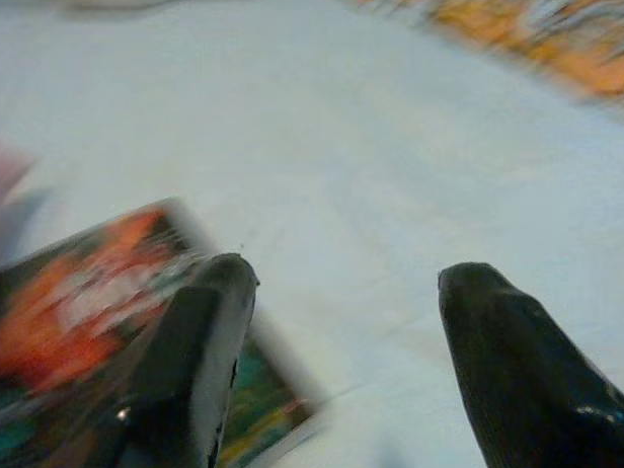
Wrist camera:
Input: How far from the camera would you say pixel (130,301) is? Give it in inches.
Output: Approx. 9.1 in
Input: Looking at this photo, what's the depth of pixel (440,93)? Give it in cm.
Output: Approx. 44.7 cm
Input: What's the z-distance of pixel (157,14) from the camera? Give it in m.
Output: Approx. 0.802 m
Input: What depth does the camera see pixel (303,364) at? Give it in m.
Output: Approx. 0.209 m
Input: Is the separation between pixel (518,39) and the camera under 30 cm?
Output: No
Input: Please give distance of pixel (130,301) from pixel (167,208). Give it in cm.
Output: Approx. 8.3 cm
